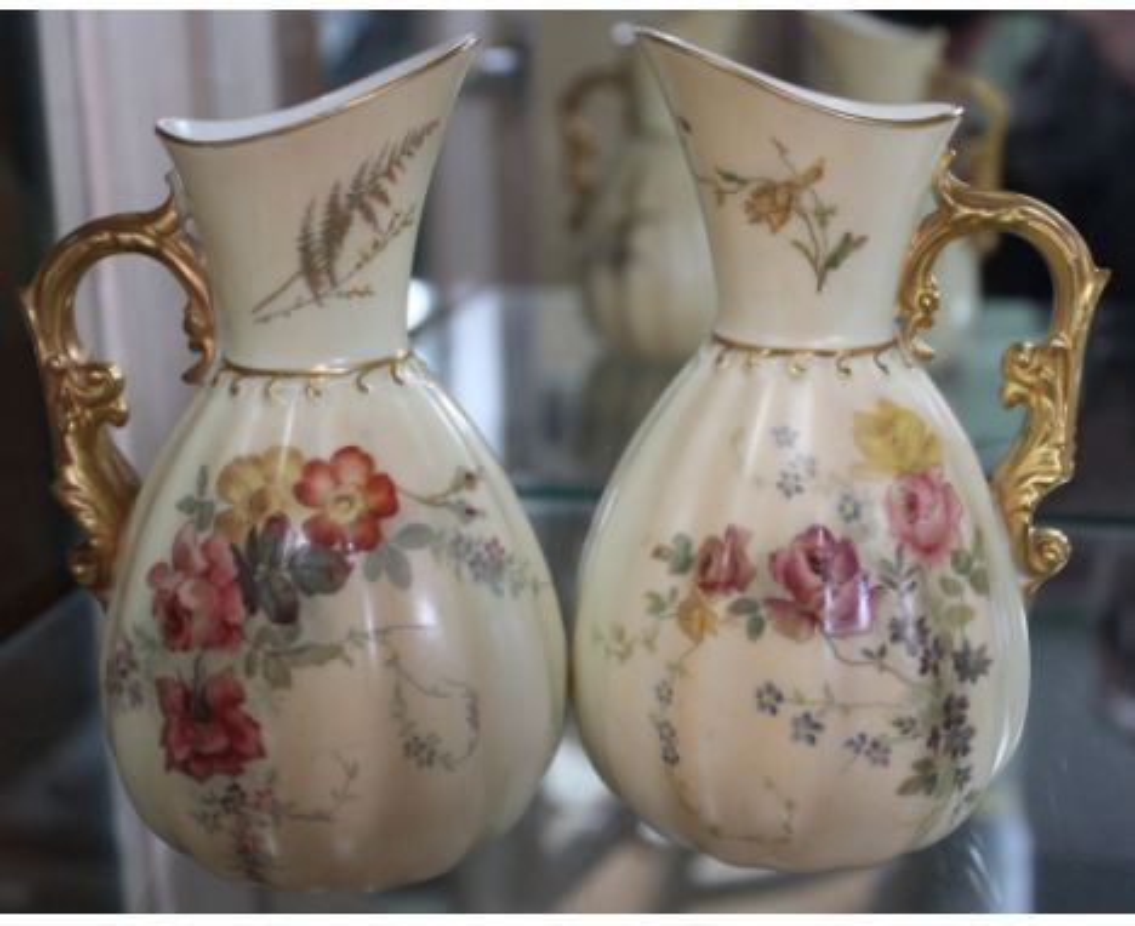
1. Which is bigger, really: the gold rim on spout at (801, 90) or the porcelain jug at (309, 517)?
the porcelain jug
2. From this photo, how wide is the porcelain jug at (309, 517)?
9.7 centimeters
3. How far does the camera sit from the gold band on neck at (314, 374)?
54.0 centimeters
4. Estimate how far from the lens the porcelain jug at (309, 517) is.
53.4 centimeters
5. Need the gold band on neck at (314, 374)'s length.
4.5 centimeters
